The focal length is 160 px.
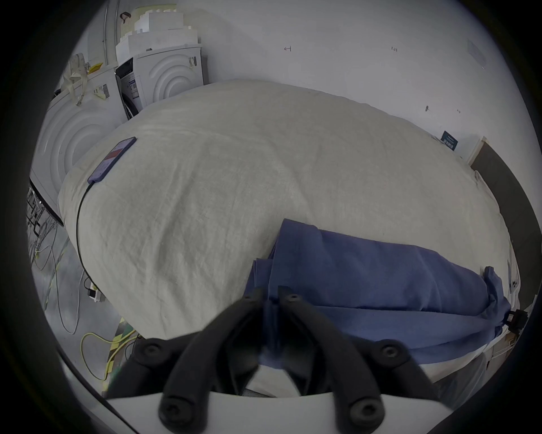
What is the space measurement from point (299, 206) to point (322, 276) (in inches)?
3.31

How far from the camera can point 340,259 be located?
0.472ft

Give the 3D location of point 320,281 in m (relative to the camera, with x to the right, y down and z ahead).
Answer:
(0.045, 0.058, 0.133)

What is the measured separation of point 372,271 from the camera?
0.139 meters

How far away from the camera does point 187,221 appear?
16.6 centimetres

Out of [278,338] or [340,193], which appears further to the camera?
[340,193]

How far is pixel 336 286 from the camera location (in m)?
0.132

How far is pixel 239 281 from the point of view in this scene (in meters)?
0.135

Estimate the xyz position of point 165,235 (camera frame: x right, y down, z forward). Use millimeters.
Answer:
(-118, 20, 154)

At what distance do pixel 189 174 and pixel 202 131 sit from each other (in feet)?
0.483

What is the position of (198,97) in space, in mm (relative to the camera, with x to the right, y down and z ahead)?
(-285, -468, 468)

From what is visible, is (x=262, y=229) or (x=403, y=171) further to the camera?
(x=403, y=171)

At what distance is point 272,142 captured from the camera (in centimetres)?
26.4

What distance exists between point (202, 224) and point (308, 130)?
0.926 feet

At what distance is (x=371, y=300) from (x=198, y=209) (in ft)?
0.699

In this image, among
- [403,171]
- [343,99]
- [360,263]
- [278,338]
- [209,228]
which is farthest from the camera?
[343,99]

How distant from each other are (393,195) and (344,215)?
0.119 metres

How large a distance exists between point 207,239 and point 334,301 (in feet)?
0.451

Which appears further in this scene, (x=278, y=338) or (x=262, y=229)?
(x=262, y=229)

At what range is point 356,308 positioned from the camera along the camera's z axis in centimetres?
12.2

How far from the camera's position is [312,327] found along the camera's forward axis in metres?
0.061

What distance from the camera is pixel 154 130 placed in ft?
1.018

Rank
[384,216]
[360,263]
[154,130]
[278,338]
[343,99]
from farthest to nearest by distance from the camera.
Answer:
[343,99] > [154,130] > [384,216] > [360,263] > [278,338]
